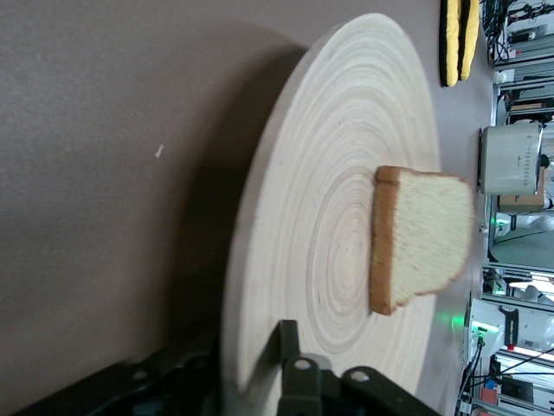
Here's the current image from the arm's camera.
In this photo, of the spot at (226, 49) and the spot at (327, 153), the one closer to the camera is the spot at (226, 49).
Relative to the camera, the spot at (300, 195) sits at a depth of 0.168 meters.
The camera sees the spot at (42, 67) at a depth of 0.090 meters.
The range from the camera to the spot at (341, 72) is 0.165 meters.
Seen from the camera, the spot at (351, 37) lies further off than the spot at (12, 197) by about 0.070 meters.
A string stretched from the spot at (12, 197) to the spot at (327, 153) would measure 0.144 meters.
